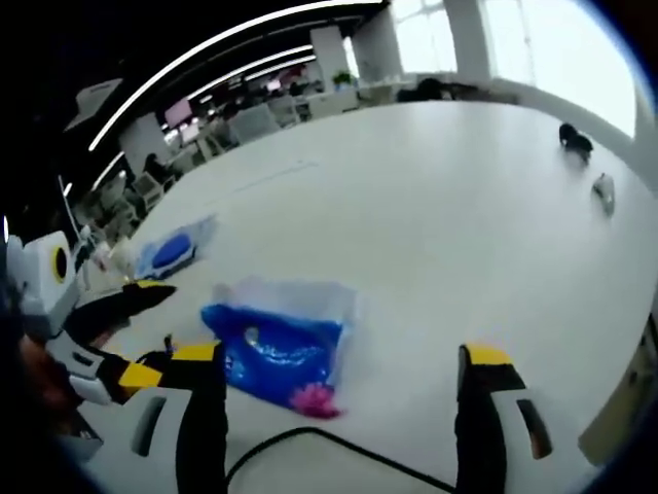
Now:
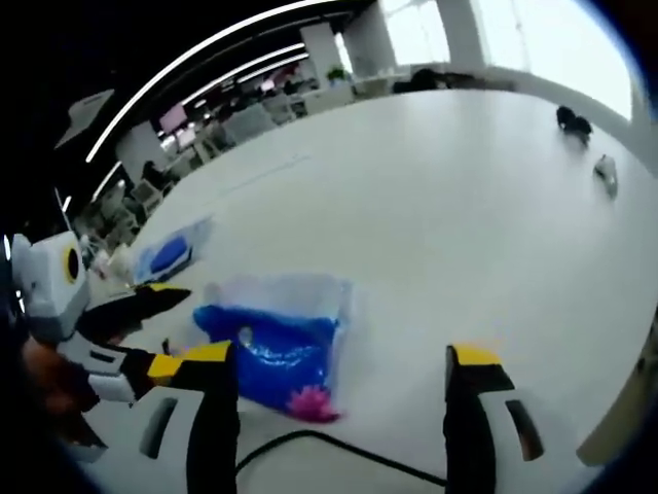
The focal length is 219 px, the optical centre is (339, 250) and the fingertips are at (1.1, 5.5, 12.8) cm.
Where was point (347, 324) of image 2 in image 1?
[352, 328]
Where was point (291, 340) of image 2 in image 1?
[297, 340]
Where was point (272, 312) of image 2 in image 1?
[281, 314]
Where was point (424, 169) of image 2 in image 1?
[426, 180]
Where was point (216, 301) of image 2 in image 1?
[224, 300]
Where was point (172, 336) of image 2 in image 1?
[175, 332]
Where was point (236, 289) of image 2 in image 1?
[245, 290]
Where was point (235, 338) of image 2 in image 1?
[240, 337]
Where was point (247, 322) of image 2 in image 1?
[254, 322]
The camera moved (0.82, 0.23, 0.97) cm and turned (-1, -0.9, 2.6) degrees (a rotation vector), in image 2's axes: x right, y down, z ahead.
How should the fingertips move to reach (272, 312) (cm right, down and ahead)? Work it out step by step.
Match in image 1: (281, 314)
Lens distortion: small
Without the rotation = (281, 314) rotated by (1, 0.9, -2.6) degrees = (288, 312)
Disparity in x = 288 - 272 = 16 px
Pixels from centre = 288 - 339 = -51 px
Depth = (focal length × move right - pixels from centre × move ahead) / disparity = (219 × 0.82 - (-51) × 0.97) / 16 = (179.58 - (-49.47)) / 16 = 229.05 / 16 = 14.3 cm
Right of the camera ≈ -4.6 cm
Down from the camera ≈ 4.3 cm
From the fingertips = (right, down, depth) - fingertips = (-4.6, 4.3, 14.3) - (1.1, 5.5, 12.8) = (-5.7, -1.2, 1.5) cm
Between the fingers? no
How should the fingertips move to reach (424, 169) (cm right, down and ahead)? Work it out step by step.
Match in image 1: (426, 180)
Lens distortion: small
Without the rotation = (426, 180) rotated by (1, 0.9, -2.6) degrees = (427, 171)
Disparity in x = 427 - 424 = 3 px, too small to triangulate
Estimated depth ≈ 28.8 cm
Right of the camera ≈ 12.5 cm
Down from the camera ≈ -12.0 cm
From the fingertips = (right, down, depth) - fingertips = (12.5, -12.0, 28.8) - (1.1, 5.5, 12.8) = (11.4, -17.5, 16.0) cm
Between the fingers? no
